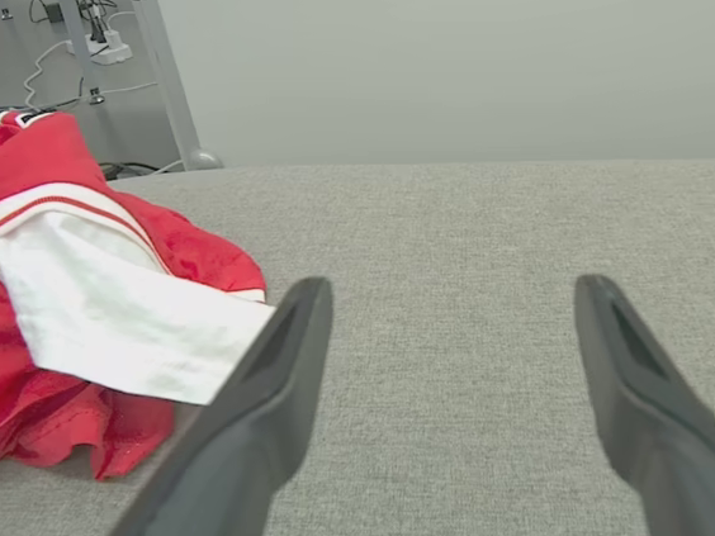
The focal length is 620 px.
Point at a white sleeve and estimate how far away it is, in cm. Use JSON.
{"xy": [114, 318], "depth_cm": 23.8}
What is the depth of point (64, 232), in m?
0.240
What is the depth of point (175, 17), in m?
0.643
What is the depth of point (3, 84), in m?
1.644
